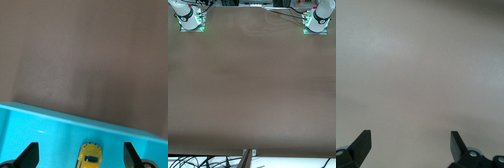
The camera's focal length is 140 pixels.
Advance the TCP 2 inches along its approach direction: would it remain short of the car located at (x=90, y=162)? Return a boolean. True
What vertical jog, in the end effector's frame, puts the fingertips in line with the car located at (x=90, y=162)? 2.8 inches down.
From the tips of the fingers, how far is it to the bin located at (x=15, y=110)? 3.8 inches.
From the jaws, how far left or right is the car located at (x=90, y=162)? 0.4 inches right.
